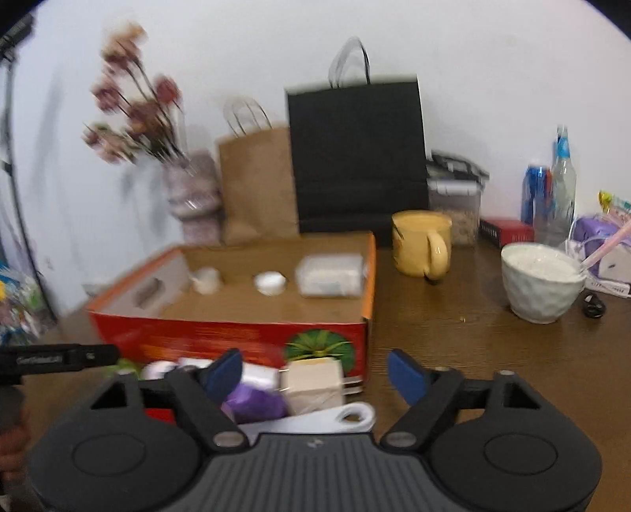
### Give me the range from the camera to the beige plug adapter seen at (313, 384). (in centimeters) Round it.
I'd estimate 21 cm.

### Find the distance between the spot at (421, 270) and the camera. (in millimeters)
Looks like 421 mm.

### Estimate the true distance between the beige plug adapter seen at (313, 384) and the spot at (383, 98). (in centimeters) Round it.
My estimate is 48 cm.

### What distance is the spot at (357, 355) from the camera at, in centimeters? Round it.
The depth is 23 cm.

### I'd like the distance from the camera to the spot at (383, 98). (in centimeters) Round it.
About 44 cm.

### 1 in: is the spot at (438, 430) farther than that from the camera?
Yes.

